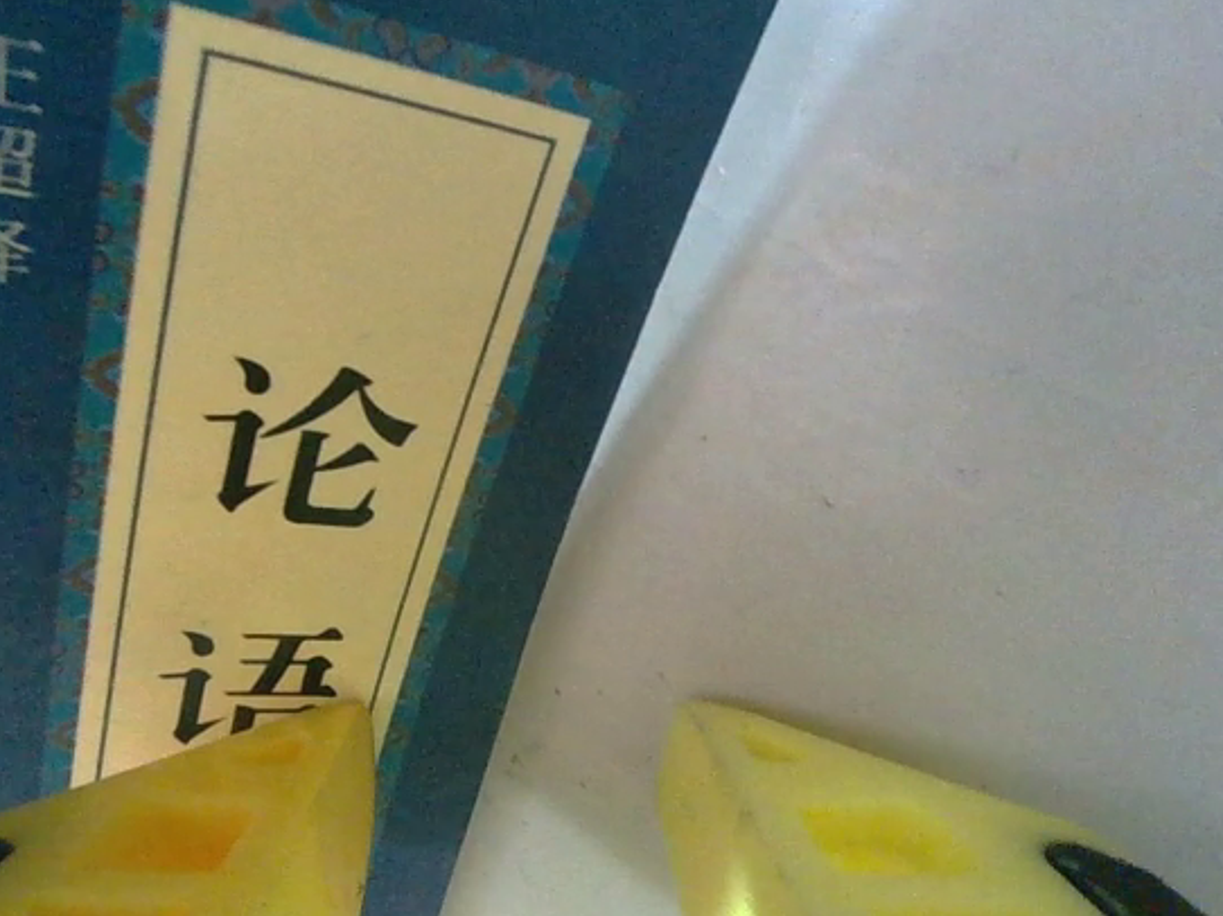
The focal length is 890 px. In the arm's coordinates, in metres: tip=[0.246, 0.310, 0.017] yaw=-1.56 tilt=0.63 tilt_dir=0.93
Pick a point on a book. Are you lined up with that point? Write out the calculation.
Book: pixel (240, 231)
Where the gripper would land if lowered straight down: (557, 726)
Error right in the picture ≈ -0.005 m
Error up in the picture ≈ 0.051 m
Picture right, in the arm's axes = (cos(yaw), sin(yaw)) = (cos(-1.56), sin(-1.56)) = (0.011, -1.000)
Picture up, in the arm's axes = (-sin(yaw), cos(yaw)) = (1.000, 0.011)
Move = error right · picture right + error up · picture up = -0.005 · (0.011, -1.000) + 0.051 · (1.000, 0.011) = (0.051, 0.006) m
Goal = tip + move = (0.246, 0.310) + (0.051, 0.006) = (0.297, 0.316) m
Distance to move = √(0.051² + 0.006²) = 0.051 m
Lined up (within 0.02 m)? 0.051 ≥ 0.02, so no
